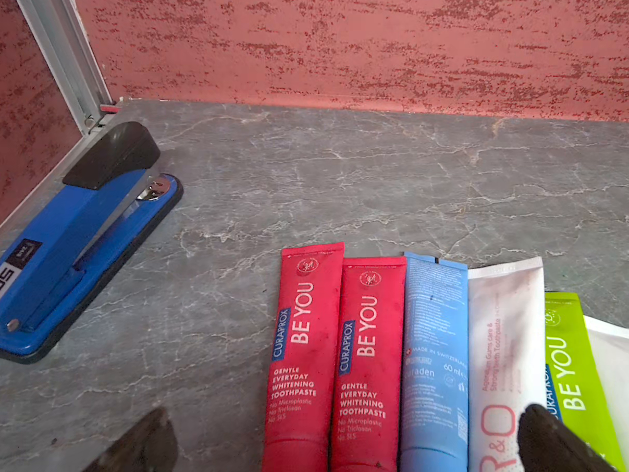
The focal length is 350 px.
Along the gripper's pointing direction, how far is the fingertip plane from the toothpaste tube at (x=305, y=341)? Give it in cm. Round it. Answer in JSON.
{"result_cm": 8}

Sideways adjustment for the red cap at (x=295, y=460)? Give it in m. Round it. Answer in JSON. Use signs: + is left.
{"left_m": 0.02}

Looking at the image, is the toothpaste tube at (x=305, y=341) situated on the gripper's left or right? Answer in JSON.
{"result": "left"}

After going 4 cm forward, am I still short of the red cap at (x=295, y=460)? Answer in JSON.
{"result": false}

